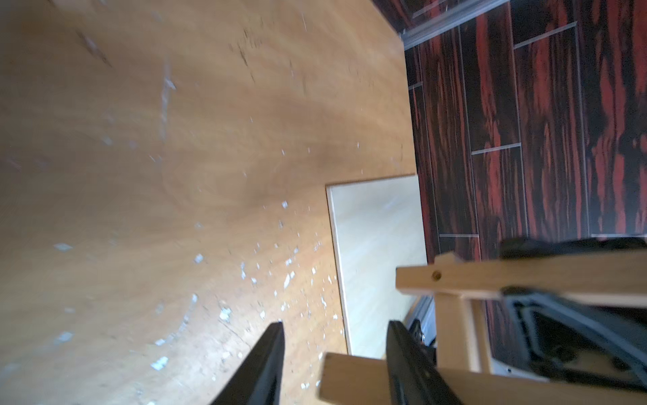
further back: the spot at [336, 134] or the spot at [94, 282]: The spot at [336, 134].
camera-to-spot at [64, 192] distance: 131 mm.
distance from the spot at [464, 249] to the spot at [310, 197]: 593 mm.
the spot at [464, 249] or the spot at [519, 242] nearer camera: The spot at [519, 242].
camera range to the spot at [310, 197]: 306 mm.
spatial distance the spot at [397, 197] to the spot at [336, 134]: 263 mm.
